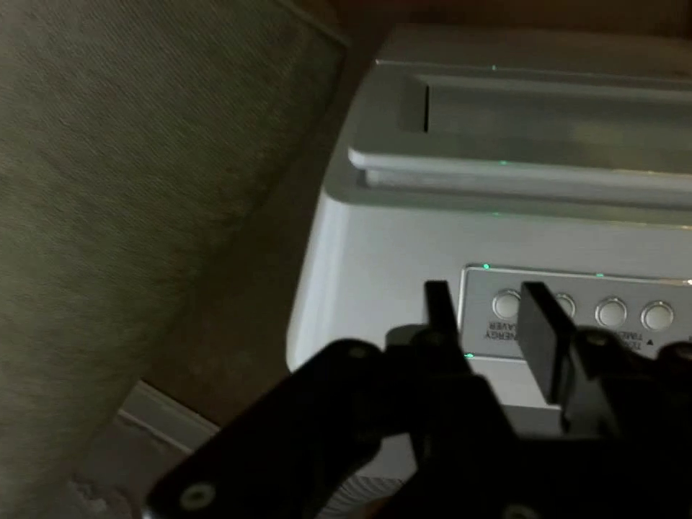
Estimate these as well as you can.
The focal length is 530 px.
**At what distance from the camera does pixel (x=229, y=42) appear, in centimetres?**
It's roughly 35.8 centimetres from the lens.

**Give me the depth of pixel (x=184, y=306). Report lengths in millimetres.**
Roughly 524 millimetres.

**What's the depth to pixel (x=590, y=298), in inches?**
Somewhere near 9.7 inches.

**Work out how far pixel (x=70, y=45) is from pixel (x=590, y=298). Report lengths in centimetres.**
Straight line: 35.6 centimetres.

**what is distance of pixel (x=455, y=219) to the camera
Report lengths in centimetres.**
About 24.7 centimetres from the camera.

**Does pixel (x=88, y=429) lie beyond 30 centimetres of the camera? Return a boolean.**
true

